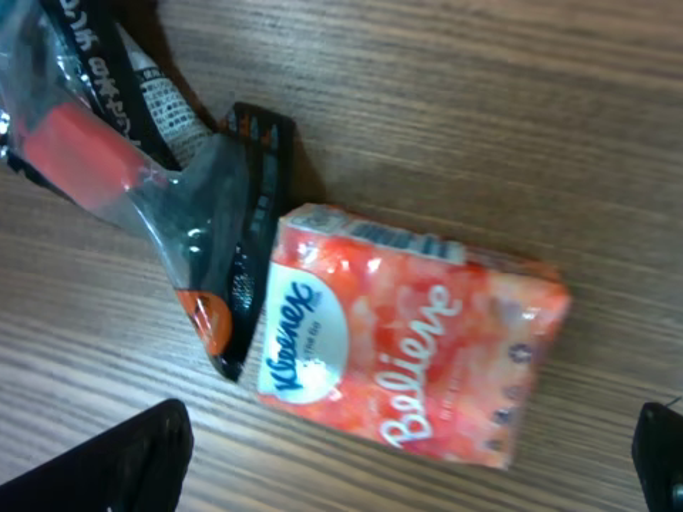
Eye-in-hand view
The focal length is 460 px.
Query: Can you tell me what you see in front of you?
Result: I see a red and white Kleenex tissue pack beside a black and clear plastic packet on a brown wood-grain surface, with dark gripper tips at the lower edges.
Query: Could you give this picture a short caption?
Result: Two packets on a wood-grain surface
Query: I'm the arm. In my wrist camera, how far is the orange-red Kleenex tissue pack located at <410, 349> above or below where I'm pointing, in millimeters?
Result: Go 4 mm up.
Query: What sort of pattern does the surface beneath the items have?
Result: It has a streaky wood-grain pattern of lighter and darker brown lines.
